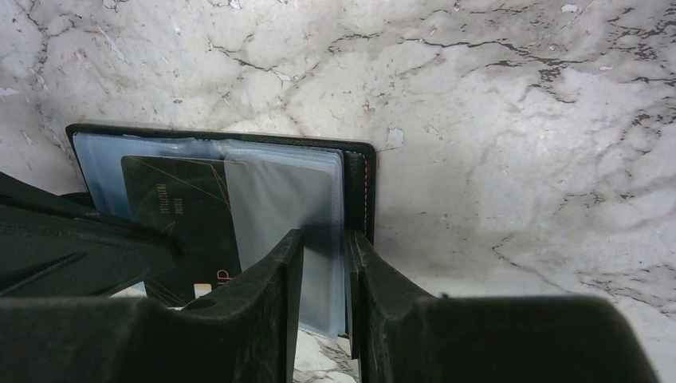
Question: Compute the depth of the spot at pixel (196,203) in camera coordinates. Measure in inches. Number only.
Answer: 6.3

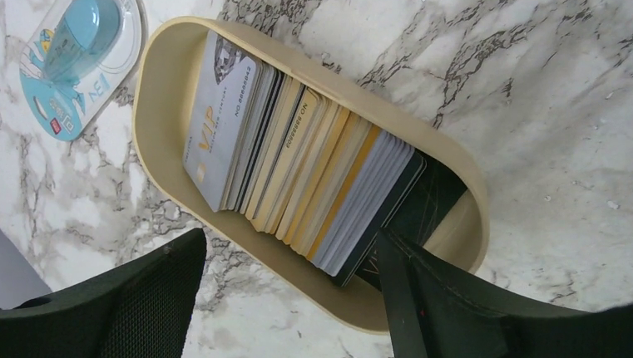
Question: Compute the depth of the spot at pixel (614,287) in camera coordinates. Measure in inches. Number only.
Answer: 6.5

